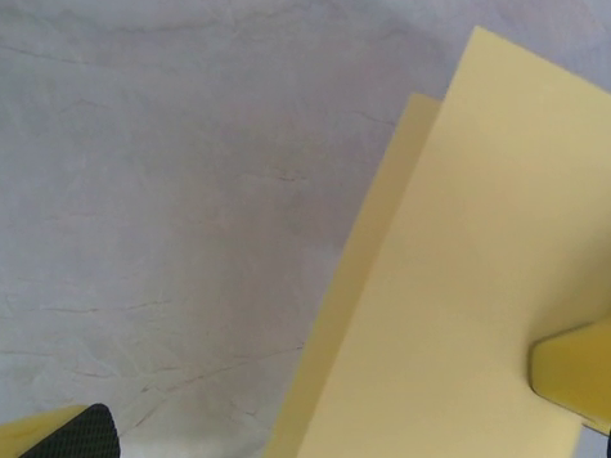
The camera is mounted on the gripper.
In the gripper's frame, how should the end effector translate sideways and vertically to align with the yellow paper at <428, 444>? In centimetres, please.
right by 2.0, down by 4.4
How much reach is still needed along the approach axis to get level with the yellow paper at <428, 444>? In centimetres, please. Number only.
3.7
